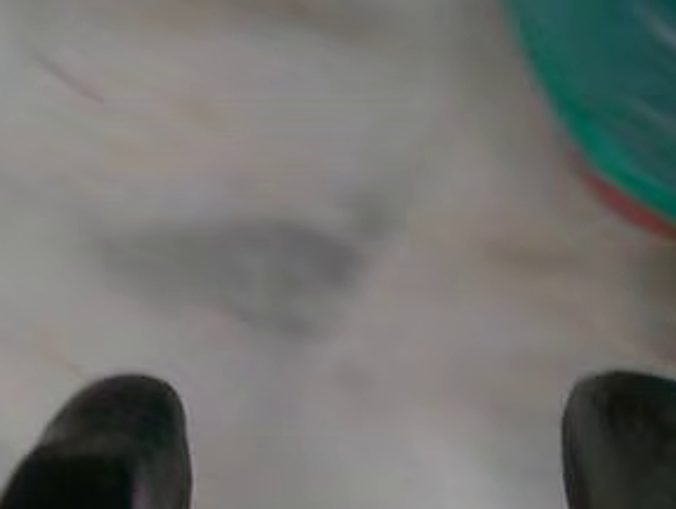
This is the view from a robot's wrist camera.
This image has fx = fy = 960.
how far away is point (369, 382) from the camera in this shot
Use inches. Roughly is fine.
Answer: 26
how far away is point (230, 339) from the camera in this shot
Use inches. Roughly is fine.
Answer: 27
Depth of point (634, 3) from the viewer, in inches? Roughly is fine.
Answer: 18
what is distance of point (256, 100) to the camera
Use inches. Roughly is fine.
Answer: 31
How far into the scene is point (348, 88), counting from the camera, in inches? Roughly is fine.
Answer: 31
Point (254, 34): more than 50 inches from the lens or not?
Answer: no
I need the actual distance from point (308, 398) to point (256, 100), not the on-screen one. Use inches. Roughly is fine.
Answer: 10
